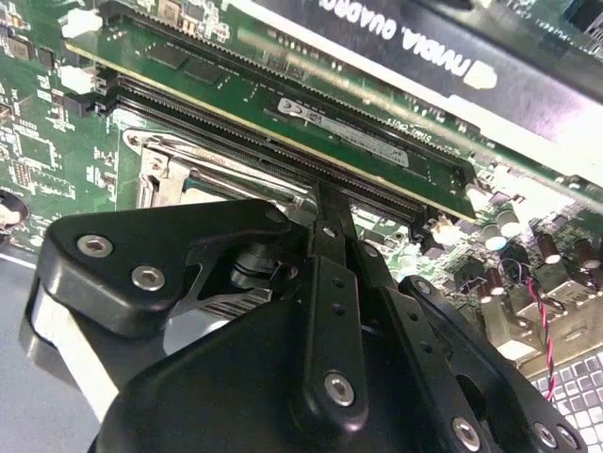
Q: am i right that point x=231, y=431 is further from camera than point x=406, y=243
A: No
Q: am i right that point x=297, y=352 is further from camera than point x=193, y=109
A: No
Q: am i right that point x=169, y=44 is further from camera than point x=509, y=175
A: No
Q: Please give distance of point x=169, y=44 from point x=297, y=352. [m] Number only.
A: 0.107
